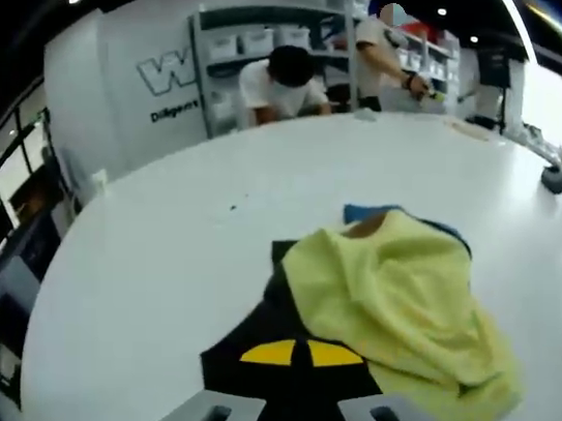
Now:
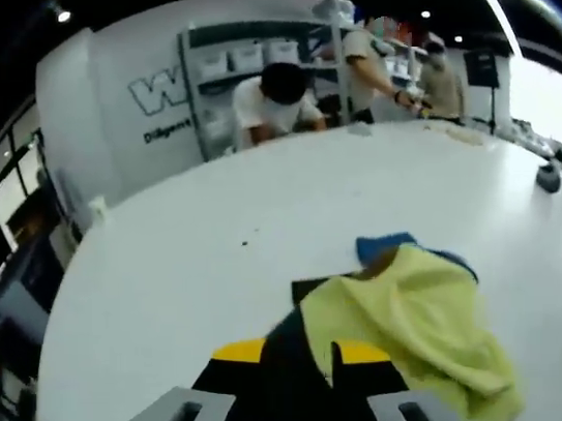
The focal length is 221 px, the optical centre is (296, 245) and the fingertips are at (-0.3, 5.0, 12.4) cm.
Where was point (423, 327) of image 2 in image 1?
[402, 299]
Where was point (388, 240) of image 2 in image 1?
[377, 209]
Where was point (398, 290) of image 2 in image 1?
[379, 256]
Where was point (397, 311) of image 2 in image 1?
[374, 279]
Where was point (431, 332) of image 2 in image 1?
[409, 306]
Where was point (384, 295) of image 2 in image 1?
[361, 257]
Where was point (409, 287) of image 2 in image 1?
[391, 254]
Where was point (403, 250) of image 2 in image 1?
[389, 217]
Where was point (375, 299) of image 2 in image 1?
[352, 260]
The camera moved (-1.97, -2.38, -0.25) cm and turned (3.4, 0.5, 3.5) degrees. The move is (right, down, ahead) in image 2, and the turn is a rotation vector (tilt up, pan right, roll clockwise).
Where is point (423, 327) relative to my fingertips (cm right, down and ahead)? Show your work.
In image 1: (402, 299)
Lens distortion: too large to triangulate
Estimated depth ~ 13.4 cm
Right of the camera ~ 9.3 cm
Down from the camera ~ 6.0 cm
From the fingertips = (right, down, depth) - fingertips = (9.3, 6.0, 13.4) - (-0.3, 5.0, 12.4) = (9.6, 1.0, 1.0) cm
Would the fingertips close on that exact spot? no
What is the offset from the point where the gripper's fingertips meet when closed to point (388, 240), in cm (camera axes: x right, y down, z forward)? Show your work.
In image 1: (377, 209)
Lens distortion: too large to triangulate
Estimated depth ~ 27.1 cm
Right of the camera ~ 12.0 cm
Down from the camera ~ -0.6 cm
From the fingertips = (right, down, depth) - fingertips = (12.0, -0.6, 27.1) - (-0.3, 5.0, 12.4) = (12.3, -5.6, 14.7) cm
Would the fingertips close on that exact spot? no
